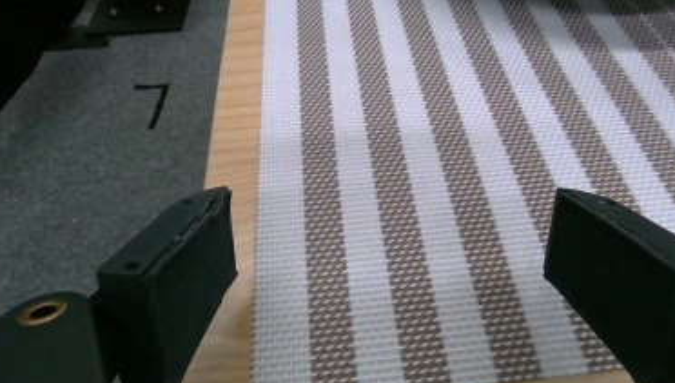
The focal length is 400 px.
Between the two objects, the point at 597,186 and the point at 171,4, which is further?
the point at 171,4

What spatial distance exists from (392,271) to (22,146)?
1203 millimetres

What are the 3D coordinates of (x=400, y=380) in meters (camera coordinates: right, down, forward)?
(0.015, 0.046, 0.096)

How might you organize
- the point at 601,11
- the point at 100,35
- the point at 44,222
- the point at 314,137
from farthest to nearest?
the point at 100,35
the point at 44,222
the point at 601,11
the point at 314,137

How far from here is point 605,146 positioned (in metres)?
0.127

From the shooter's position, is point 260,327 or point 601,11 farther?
point 601,11

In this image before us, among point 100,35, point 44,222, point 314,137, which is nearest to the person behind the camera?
point 314,137

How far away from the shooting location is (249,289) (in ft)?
0.365

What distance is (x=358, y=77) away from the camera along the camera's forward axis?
0.151 metres

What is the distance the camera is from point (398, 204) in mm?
121

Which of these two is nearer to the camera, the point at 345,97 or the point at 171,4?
the point at 345,97

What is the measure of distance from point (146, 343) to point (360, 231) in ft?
0.216

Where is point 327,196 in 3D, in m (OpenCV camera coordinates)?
(-0.003, 0.002, 0.125)

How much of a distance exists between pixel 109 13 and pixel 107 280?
1475 mm

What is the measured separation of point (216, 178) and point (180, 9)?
1324mm

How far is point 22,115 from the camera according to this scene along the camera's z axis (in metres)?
1.059

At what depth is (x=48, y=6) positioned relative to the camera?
1122mm

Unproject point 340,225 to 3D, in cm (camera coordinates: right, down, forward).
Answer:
(0.1, 1.0, 11.9)

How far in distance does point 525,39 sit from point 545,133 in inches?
1.98

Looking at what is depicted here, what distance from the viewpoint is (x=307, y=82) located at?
0.151 m

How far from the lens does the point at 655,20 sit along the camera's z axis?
0.520 feet

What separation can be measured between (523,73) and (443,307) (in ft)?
0.320

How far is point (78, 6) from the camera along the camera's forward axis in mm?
1239
